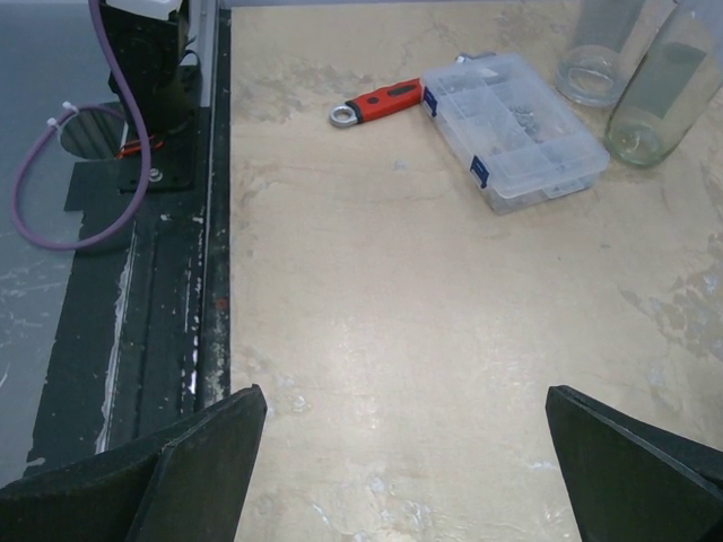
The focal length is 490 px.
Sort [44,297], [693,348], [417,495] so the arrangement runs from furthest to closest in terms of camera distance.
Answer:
1. [44,297]
2. [693,348]
3. [417,495]

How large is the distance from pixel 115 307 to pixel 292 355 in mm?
156

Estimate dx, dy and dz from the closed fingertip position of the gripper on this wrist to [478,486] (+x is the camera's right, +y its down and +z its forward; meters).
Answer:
(0.074, 0.123, 0.212)

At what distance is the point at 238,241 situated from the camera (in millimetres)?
487

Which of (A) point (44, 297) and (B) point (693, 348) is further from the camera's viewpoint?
(A) point (44, 297)

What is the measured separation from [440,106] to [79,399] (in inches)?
17.25

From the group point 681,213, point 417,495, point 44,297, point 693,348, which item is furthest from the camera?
point 681,213

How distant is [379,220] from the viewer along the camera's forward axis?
49.9 cm

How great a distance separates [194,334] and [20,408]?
0.426 feet

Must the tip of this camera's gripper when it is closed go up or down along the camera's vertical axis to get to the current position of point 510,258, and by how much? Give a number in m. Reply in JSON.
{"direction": "up", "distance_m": 0.051}

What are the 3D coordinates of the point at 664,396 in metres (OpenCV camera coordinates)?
(0.259, 0.108, 0.391)

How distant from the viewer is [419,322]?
43.5 cm

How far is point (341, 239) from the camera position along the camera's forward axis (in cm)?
48.7

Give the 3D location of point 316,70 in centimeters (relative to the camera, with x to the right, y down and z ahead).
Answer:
(-5.5, -25.6, 63.7)

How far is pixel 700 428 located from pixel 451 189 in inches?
12.69

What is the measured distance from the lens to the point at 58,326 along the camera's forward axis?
42.8cm

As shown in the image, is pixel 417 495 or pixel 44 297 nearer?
pixel 417 495

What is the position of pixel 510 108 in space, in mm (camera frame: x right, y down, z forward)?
(169, -184, 543)

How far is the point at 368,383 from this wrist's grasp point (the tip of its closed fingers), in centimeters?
26.5

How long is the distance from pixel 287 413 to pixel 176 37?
34.3 centimetres

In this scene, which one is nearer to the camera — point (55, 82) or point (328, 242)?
point (328, 242)

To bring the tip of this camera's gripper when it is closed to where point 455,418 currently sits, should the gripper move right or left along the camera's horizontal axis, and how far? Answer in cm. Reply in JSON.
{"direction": "right", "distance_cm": 6.3}

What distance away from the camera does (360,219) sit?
50.1 cm

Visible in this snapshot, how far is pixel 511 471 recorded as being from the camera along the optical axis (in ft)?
1.188

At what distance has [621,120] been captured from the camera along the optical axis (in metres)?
0.509

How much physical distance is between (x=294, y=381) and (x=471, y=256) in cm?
20.4

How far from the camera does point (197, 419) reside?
11.3cm
